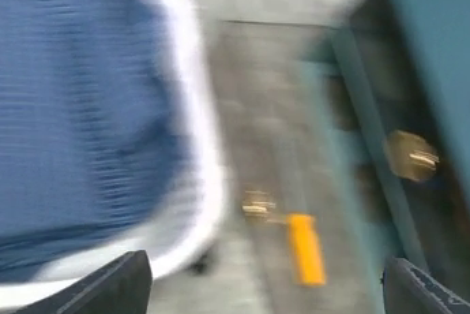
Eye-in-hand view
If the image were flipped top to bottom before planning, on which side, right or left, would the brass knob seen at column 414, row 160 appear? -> right
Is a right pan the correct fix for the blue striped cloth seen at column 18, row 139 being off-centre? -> no
